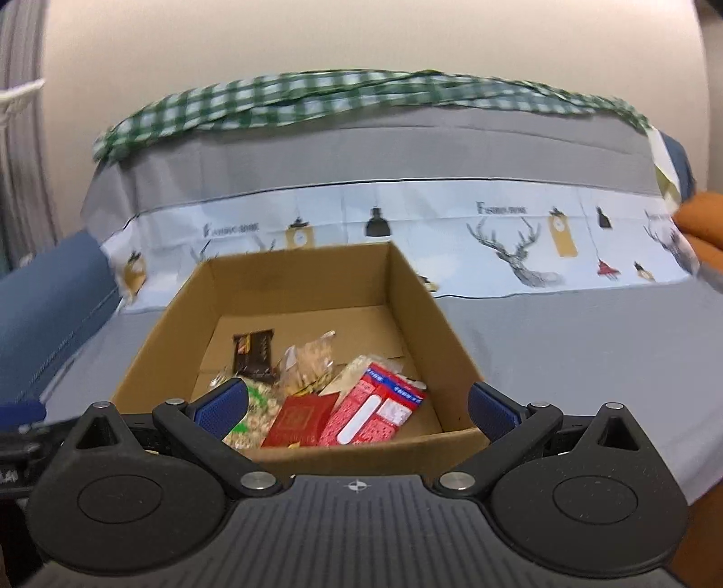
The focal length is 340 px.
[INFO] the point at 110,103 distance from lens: 66.1 cm.
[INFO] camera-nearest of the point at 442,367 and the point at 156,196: The point at 442,367.
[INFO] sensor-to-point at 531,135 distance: 68.3 cm.
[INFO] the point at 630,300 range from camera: 52.9 cm.
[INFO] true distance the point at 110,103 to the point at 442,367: 109.3 cm.
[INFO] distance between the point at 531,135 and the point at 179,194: 84.7 cm.
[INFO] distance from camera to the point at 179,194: 65.2 cm.
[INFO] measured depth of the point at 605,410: 7.4 cm.
